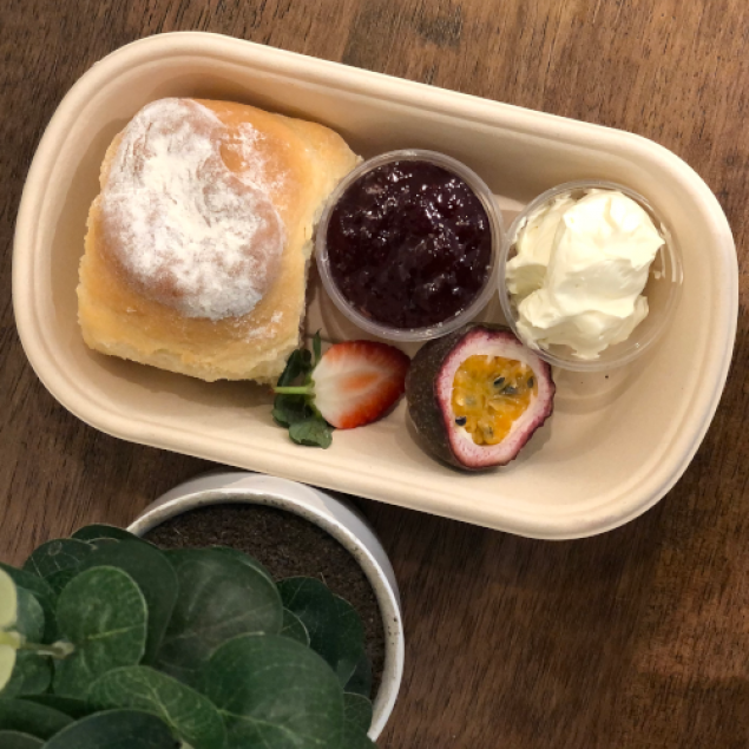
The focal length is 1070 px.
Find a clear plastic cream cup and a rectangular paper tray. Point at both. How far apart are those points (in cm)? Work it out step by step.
Clear plastic cream cup: pixel (654, 288), depth: about 36.2 cm
Rectangular paper tray: pixel (385, 458), depth: about 36.1 cm
Offset in the image plane: about 10.7 cm
Depth offset = 36.2 - 36.1 = 0.1 cm
Total distance = sqrt(offset in the image plane^2 + depth offset^2) = sqrt(10.7^2 + 0.1^2) = 10.7 cm
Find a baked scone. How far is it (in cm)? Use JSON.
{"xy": [205, 238], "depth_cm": 34.5}
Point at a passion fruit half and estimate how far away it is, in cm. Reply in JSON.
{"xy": [478, 395], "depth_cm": 36.3}
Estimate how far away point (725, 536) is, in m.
0.38
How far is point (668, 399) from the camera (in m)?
0.35
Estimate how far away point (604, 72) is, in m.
0.37
